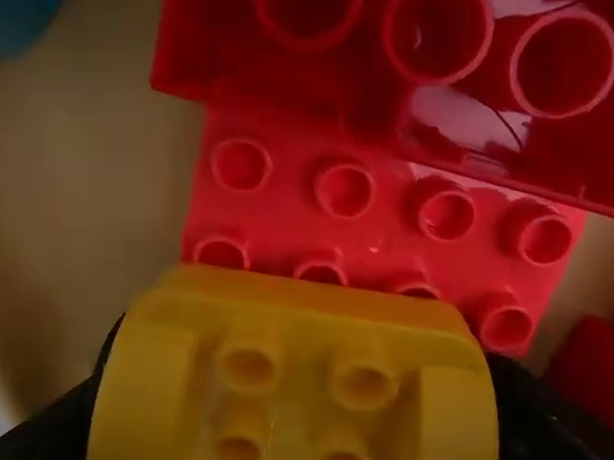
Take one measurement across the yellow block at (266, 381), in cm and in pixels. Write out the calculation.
True span ≈ 5.2 cm
Edge pixels: (101, 381), (490, 381)
Span in pixels = 490 - 101 = 389 px
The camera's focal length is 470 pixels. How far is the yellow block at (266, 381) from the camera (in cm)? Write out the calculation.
Distance from the camera = focal length × true span / span in pixels = 470 × 5.2 / 389 = 6.3 cm
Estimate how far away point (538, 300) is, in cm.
7.9
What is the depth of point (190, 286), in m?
0.069
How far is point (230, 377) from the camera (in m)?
0.063
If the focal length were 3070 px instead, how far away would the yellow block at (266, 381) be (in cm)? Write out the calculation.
Distance from the camera = focal length × true span / span in pixels = 3070 × 5.2 / 389 = 41.0 cm
